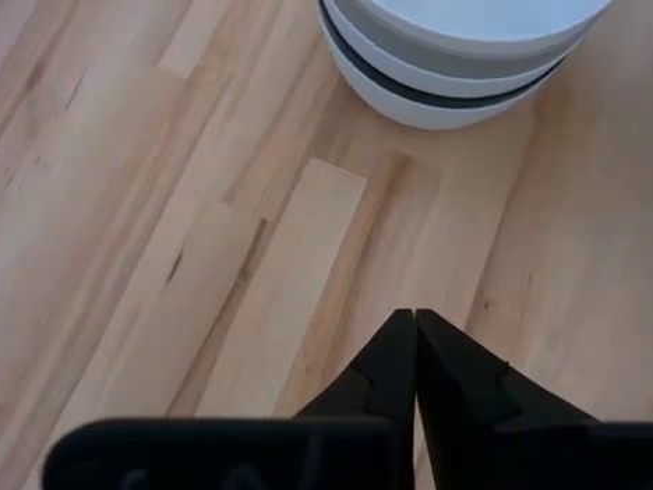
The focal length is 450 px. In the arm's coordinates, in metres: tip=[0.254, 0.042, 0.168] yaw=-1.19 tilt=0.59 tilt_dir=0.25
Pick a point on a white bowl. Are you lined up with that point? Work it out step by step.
White bowl: at (451, 85)
Spot straight below the gripper: (369, 352)
Gap right in the image ≈ 0.034 m
Gap up in the image ≈ 0.126 m
Image right, in the arm's axes = (cos(yaw), sin(yaw)) = (cos(-1.19), sin(-1.19)) = (0.372, -0.928)
Image up, in the arm's axes = (-sin(yaw), cos(yaw)) = (0.928, 0.372)
Move = gap right · image right + gap up · image up = 0.034 · (0.372, -0.928) + 0.126 · (0.928, 0.372) = (0.130, 0.015) m
New position = tip + move = (0.254, 0.042) + (0.130, 0.015) = (0.384, 0.057) m
Length of the move = √(0.130² + 0.015²) = 0.131 m
Lined up (within 0.02 m)? 0.131 ≥ 0.02, so no
